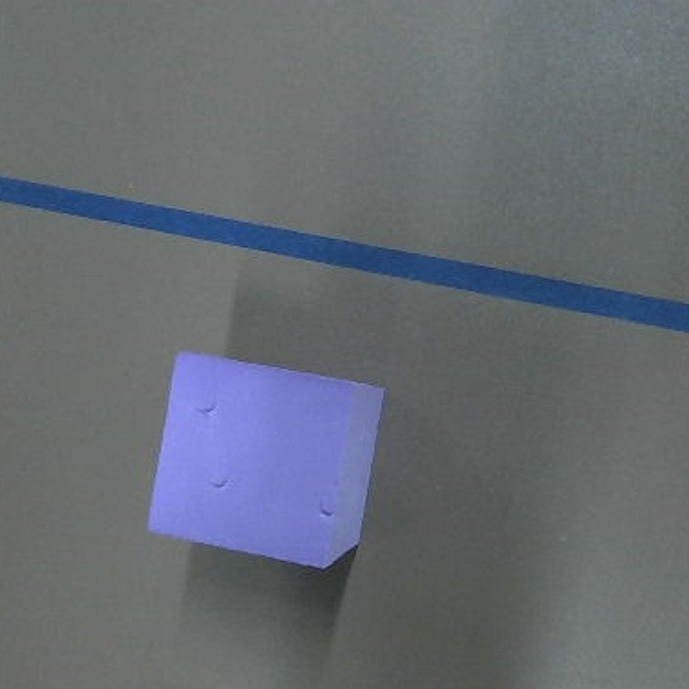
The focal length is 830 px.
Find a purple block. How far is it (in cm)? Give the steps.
Position in the image: (264, 460)
Edges: (249, 553), (281, 369)
Apparent size = sqrt((281 - 249)^2 + (553 - 369)^2) = 187 px
Physical size: about 6.0 cm
Distance = focal length * physical size / apparent size = 830 * 6.0 / 187 = 26.6 cm
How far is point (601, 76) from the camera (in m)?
0.307
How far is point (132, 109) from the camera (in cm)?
34.0
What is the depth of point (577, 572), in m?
0.312
